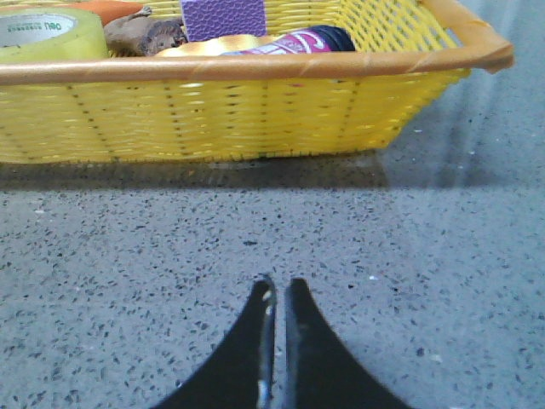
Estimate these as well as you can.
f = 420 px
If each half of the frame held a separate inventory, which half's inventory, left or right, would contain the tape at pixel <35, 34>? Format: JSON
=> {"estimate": "left"}
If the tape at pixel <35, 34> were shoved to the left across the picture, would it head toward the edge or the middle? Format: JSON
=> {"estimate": "the edge"}
